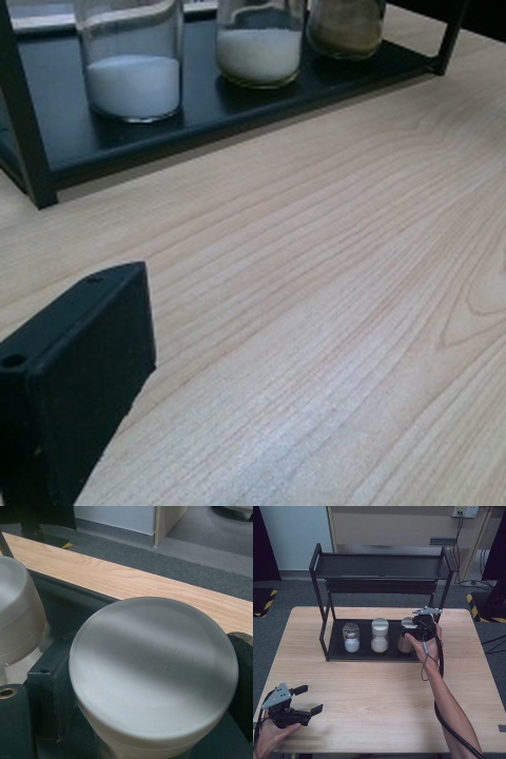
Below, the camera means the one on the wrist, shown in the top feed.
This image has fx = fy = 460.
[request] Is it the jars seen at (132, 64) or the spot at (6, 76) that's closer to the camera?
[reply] The spot at (6, 76).
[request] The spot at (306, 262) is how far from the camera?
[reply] 0.215 m.
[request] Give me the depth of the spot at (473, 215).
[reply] 0.254 m.
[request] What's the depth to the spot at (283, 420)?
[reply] 0.153 m.
